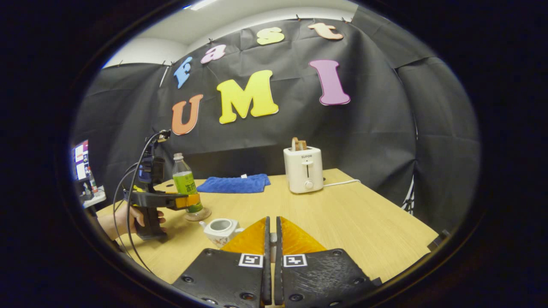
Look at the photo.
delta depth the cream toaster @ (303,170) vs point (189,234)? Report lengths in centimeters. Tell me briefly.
19.9 centimetres more distance.
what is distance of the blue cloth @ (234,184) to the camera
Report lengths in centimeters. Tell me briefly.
About 62.6 centimetres.
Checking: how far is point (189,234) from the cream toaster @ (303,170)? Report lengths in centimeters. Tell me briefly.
approx 40.9 centimetres
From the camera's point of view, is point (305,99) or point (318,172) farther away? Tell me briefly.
Point (305,99).
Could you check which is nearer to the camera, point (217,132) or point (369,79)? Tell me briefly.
Point (369,79) sits closer.
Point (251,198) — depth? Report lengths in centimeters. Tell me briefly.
49.3 centimetres, roughly.
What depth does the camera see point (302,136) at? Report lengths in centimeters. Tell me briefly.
Roughly 67.2 centimetres.
